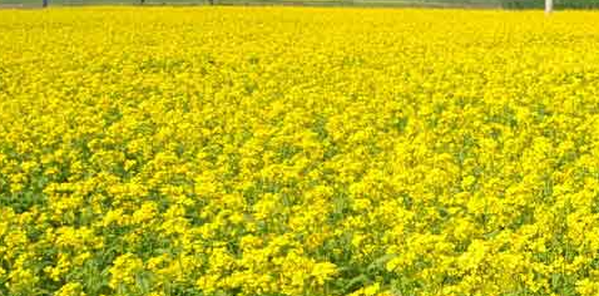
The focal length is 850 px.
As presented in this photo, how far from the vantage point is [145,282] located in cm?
579

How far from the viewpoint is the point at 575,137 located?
34.9 ft

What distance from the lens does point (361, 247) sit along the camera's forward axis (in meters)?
6.66

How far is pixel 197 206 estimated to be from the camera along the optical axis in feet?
27.0

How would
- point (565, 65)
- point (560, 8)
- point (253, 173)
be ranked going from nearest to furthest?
point (253, 173) → point (565, 65) → point (560, 8)

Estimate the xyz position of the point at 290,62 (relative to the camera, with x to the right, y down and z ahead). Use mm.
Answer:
(-215, -1934, 19247)

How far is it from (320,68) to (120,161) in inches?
353

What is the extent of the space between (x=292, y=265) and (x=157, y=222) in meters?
2.25

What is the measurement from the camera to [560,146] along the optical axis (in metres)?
9.36

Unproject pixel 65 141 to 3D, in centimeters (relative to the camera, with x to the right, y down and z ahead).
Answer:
(-294, -9, 1062)

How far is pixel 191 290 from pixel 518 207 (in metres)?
3.13

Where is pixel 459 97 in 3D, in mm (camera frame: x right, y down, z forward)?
(2606, -827, 14025)

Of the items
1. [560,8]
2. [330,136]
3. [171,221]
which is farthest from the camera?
[560,8]

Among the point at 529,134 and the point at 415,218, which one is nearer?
the point at 415,218

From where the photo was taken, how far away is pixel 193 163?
9.33 m

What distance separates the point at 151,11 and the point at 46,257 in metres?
37.7

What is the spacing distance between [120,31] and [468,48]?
12.3 metres

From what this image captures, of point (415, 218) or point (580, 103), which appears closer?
point (415, 218)

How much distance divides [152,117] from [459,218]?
651cm

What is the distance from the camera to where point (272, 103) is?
512 inches

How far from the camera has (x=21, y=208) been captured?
27.6 ft

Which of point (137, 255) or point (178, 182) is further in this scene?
point (178, 182)

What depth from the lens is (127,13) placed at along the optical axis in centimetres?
4254
